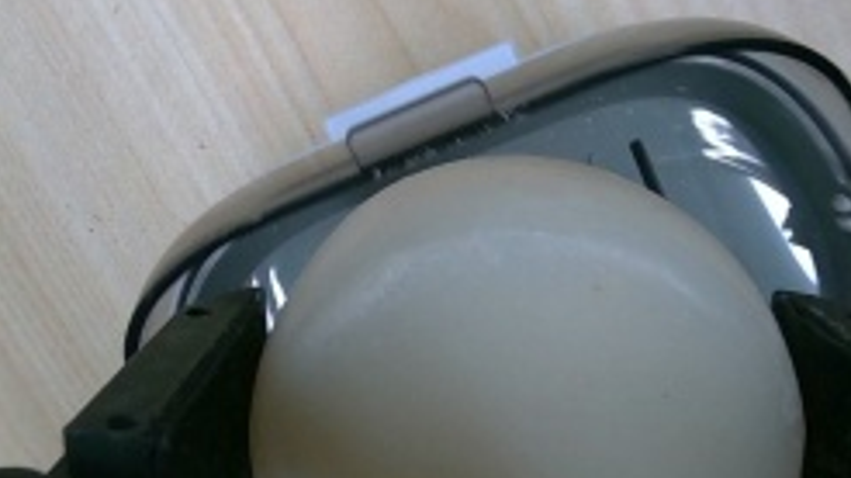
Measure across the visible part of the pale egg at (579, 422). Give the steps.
Physical size ≈ 6.0 cm
Edges: (254, 422), (804, 422)
Size in pixels = 804 − 254 = 550 px
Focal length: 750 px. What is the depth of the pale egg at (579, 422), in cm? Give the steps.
Depth = focal length × physical size ÷ size in pixels = 750 × 6.0 ÷ 550 = 8.2 cm
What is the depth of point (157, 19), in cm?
16.5
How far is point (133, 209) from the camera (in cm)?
17.5
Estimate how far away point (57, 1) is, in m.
0.165
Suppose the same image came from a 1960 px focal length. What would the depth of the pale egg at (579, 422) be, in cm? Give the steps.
Depth = focal length × physical size ÷ size in pixels = 1960 × 6.0 ÷ 550 = 21.4 cm
